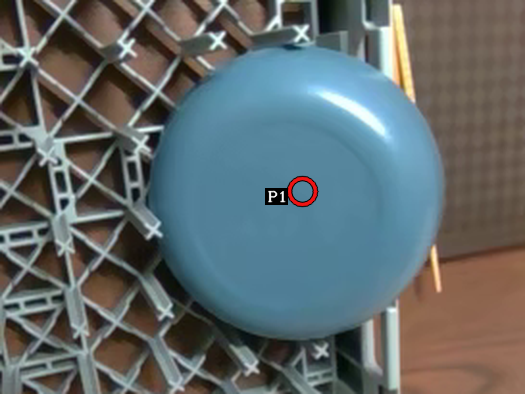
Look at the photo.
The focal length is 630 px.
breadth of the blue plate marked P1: 7 inches
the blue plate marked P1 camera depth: 15 inches
